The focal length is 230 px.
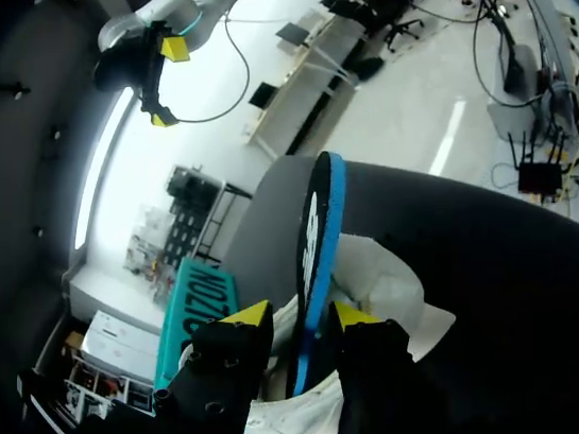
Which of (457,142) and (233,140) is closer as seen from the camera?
(457,142)

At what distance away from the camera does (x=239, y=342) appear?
0.07 m

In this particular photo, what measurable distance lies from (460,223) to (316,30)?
3.62 m

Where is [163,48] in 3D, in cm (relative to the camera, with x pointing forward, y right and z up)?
(16.4, -14.2, 18.4)

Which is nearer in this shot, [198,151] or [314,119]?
[198,151]

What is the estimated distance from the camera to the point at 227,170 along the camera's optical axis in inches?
112.93

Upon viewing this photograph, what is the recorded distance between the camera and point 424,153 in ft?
3.84

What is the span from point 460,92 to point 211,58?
114.47 inches

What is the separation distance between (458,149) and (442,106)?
0.43 meters

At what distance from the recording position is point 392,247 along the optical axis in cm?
21.1

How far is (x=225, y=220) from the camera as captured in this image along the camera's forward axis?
311.8 centimetres

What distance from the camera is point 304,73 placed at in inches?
111.15

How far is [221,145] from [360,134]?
177.7 cm

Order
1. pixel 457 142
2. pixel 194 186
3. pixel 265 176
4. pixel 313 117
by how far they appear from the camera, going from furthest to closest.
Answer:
pixel 313 117, pixel 194 186, pixel 457 142, pixel 265 176

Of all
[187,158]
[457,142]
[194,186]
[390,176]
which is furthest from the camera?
[187,158]

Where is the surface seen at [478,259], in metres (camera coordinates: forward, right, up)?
(0.125, 0.145, -0.033)

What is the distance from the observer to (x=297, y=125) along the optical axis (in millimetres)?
3056

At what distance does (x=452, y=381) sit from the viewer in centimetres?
9.6

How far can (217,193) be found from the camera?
2.56m

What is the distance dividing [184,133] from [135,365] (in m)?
3.13

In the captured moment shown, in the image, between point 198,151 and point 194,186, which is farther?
point 198,151

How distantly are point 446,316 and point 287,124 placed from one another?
3209 mm

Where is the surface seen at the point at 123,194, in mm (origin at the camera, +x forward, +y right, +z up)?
(2578, -2392, 317)
